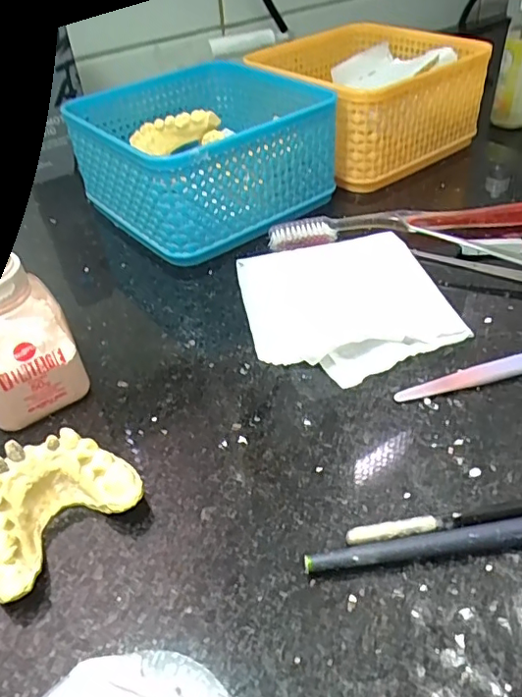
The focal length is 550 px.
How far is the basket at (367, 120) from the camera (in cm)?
39.9
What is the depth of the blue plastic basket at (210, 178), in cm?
34.9
